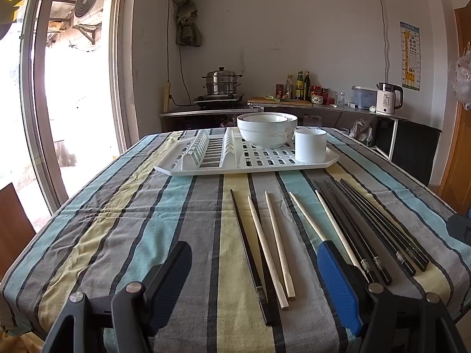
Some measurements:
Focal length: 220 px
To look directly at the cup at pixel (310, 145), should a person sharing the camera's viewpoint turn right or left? Right
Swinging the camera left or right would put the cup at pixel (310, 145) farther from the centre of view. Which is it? Left
